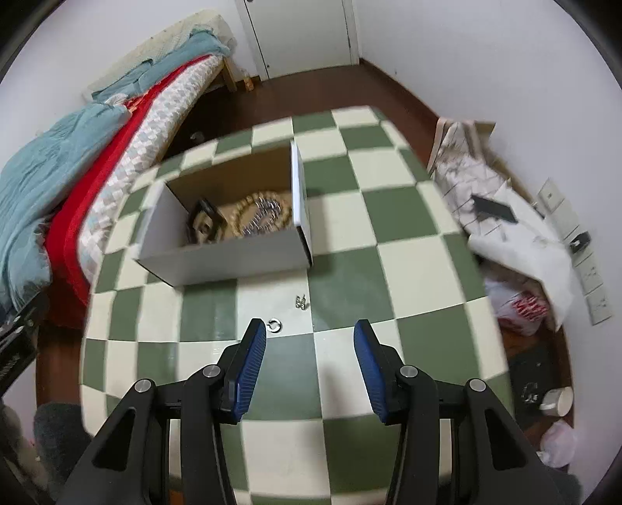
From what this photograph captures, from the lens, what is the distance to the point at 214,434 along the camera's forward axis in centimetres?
4.6

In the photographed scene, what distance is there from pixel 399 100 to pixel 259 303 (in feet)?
5.275

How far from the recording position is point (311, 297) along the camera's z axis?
0.758ft

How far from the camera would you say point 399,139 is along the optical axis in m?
0.325

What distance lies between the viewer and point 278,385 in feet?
0.644

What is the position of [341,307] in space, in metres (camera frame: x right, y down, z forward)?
(0.030, 0.041, 0.222)

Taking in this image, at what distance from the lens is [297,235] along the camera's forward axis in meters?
0.196

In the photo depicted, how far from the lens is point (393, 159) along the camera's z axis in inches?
11.95

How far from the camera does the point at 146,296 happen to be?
0.875ft

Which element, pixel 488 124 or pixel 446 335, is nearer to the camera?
pixel 446 335

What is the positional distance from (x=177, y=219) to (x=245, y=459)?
0.977 feet

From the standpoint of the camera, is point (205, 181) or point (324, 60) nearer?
point (205, 181)

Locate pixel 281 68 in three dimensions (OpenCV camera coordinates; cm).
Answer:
(-25.7, -179.1, 164.2)

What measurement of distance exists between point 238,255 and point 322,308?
0.093 metres

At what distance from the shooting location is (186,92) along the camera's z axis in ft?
2.594

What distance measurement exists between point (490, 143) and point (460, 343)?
803 mm

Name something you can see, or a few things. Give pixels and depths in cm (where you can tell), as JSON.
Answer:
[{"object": "open metal ring", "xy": [274, 325]}, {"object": "tiny clasp", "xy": [301, 302], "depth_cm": 23.0}, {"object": "white cardboard box", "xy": [229, 260], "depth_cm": 22.1}]

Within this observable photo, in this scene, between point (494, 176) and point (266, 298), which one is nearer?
point (266, 298)
